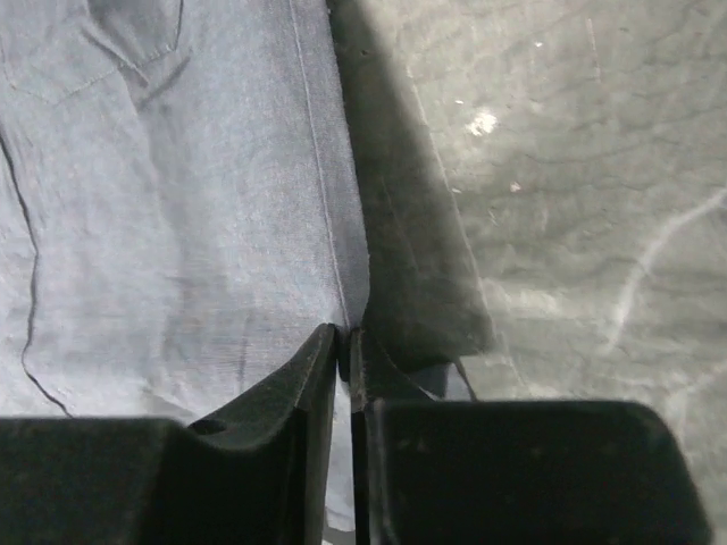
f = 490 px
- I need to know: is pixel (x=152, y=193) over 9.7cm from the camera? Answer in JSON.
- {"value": true}
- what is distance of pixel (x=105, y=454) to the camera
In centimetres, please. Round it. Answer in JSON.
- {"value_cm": 3}
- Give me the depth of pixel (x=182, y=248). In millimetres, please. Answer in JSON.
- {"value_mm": 204}
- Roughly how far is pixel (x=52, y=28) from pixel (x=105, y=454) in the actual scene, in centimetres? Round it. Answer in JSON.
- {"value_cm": 22}
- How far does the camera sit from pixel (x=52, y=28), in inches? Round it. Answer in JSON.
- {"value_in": 8}
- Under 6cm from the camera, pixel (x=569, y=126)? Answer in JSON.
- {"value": false}
